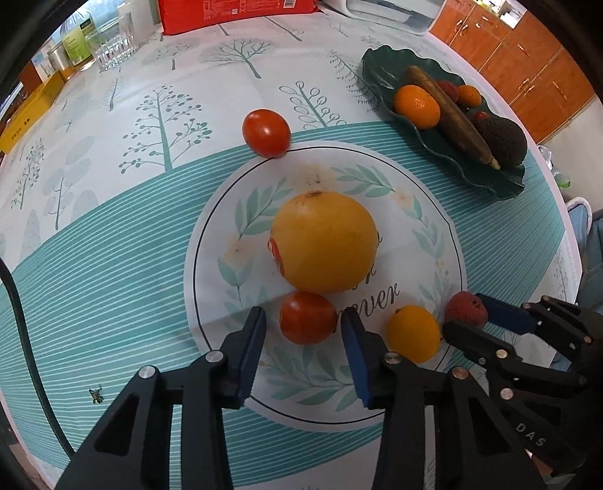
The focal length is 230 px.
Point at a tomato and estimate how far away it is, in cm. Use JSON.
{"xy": [307, 322], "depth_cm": 10.9}
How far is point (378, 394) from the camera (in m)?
0.06
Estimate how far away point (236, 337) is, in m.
0.09
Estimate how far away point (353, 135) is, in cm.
16.9
